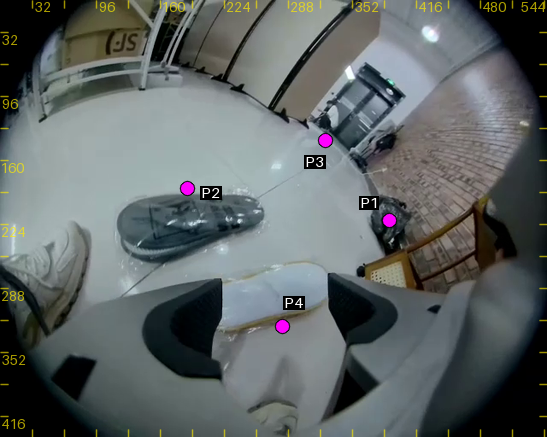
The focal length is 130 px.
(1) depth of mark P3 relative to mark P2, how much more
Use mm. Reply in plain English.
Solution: Close to 1796 mm.
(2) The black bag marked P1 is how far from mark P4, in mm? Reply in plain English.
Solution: Estimated: 893 mm.
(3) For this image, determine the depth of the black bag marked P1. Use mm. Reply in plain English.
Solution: I'd say 682 mm.
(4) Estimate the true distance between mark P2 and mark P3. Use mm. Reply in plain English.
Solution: The distance is about 2468 mm.
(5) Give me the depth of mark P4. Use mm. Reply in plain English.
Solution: Somewhere near 199 mm.
